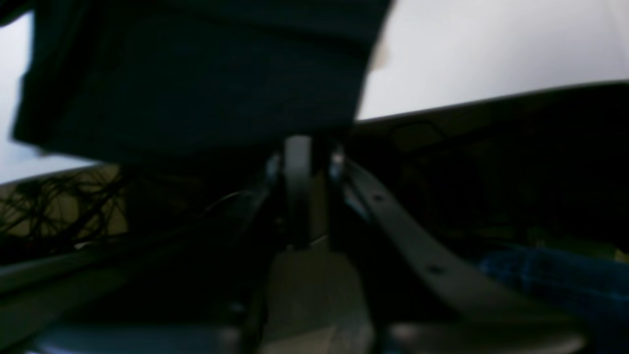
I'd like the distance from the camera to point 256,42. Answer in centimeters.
Approximately 18.1 centimeters.
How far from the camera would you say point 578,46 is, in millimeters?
204 millimeters from the camera.
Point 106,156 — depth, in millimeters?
Depth: 165 millimeters.
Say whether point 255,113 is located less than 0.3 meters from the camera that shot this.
yes
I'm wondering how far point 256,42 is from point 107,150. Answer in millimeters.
That's roughly 117 millimeters.
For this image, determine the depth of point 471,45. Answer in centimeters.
Point 471,45 sits about 19.5 centimeters away.
